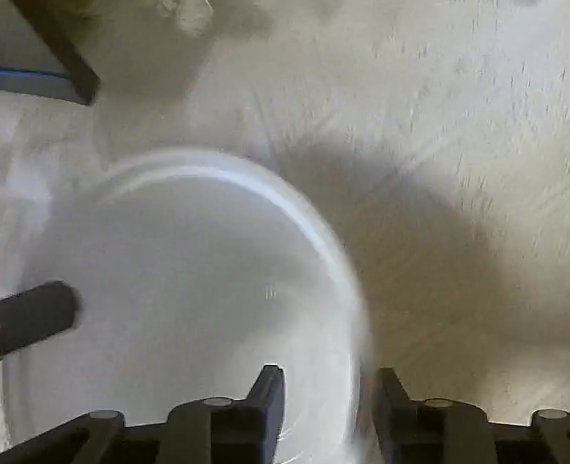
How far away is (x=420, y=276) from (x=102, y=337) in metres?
0.13

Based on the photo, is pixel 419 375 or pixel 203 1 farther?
pixel 203 1

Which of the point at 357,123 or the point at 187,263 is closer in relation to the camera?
the point at 187,263

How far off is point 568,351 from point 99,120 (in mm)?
244

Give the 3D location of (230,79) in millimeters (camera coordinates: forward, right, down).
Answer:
(246, -27, -74)

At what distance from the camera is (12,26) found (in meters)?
0.21

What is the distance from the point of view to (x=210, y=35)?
25.0cm

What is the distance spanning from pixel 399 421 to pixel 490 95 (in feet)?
0.49

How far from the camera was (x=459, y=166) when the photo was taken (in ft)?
0.68

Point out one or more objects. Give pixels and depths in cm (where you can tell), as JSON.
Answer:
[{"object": "plate", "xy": [196, 261]}, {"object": "white fringed cloth", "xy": [527, 134], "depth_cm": 19.0}]

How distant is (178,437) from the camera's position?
0.08 metres

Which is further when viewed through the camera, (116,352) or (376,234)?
(376,234)

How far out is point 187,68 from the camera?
25.5 cm

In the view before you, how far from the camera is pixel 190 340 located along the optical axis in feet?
0.57

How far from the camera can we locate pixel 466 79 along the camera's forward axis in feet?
0.65

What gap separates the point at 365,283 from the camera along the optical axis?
0.717ft

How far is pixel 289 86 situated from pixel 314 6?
0.132 ft

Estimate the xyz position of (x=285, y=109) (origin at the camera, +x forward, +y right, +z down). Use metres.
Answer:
(0.234, 0.000, -0.056)
